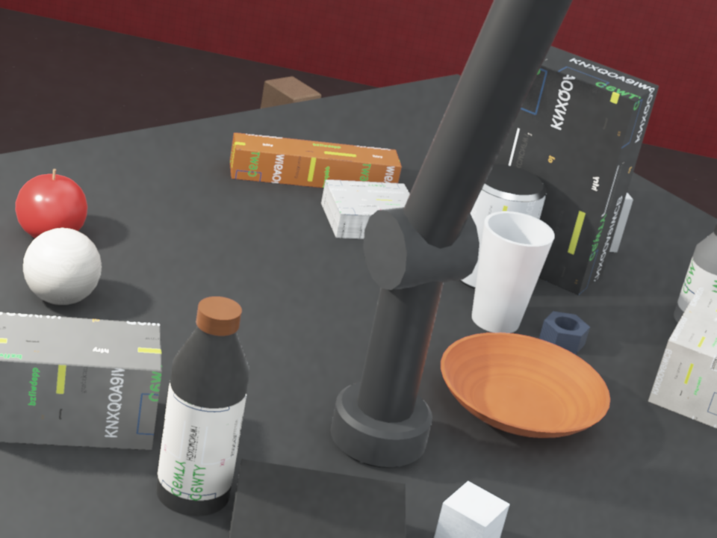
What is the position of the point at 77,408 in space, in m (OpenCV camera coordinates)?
(-0.210, 0.104, 1.048)

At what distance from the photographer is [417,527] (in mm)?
1053

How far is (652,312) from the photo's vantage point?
1.409 metres

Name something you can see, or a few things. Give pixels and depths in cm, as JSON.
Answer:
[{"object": "box", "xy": [309, 161], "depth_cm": 150.5}, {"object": "bottle", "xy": [204, 413], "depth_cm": 97.5}]

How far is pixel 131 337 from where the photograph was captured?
3.518ft

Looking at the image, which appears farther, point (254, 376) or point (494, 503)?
point (254, 376)

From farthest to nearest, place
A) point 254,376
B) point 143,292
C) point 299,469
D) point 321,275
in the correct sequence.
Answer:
point 321,275
point 143,292
point 254,376
point 299,469

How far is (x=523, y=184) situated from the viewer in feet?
4.451

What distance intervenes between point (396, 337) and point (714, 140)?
3.335 metres

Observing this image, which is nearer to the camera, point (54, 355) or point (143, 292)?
point (54, 355)

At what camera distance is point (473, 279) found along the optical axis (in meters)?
1.379

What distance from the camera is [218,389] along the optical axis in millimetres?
967

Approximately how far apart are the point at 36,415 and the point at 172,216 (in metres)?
0.401

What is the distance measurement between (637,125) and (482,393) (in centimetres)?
32.1

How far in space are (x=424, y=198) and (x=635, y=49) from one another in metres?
3.250

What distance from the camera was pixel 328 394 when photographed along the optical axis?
3.885 ft

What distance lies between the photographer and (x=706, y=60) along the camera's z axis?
13.424ft

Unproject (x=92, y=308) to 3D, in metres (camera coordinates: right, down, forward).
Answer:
(-0.234, 0.035, 1.236)
